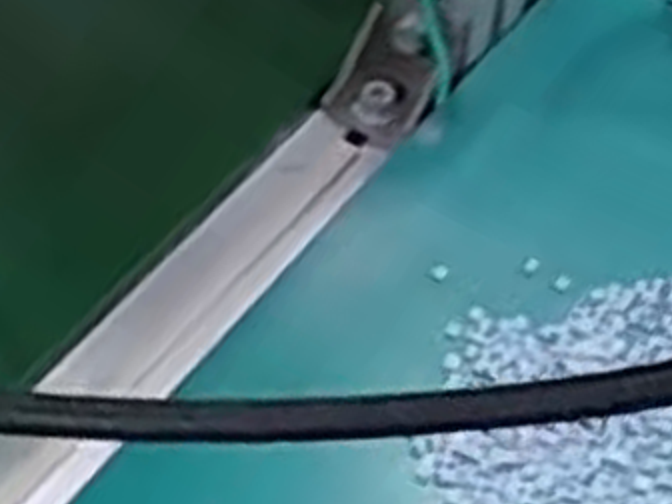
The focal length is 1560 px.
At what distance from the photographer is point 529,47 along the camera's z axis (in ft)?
1.929

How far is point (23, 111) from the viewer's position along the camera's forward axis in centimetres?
63.8

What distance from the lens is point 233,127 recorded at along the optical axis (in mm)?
632

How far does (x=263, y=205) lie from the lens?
55.1cm

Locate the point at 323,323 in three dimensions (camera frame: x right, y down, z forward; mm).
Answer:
(-4, 24, 517)

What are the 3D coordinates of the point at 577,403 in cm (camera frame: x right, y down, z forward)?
(2.8, 1.8, 18.1)

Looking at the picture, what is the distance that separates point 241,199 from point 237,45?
0.108 m

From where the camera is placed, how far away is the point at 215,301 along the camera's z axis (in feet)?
1.779

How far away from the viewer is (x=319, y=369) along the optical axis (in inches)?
20.18

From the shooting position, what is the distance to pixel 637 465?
1.627 feet

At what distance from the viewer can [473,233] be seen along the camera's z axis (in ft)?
1.776

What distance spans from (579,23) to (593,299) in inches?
5.06

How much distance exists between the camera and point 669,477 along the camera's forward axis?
49.3cm

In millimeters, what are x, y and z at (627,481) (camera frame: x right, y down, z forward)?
(93, 74, 492)

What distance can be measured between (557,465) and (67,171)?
0.248m
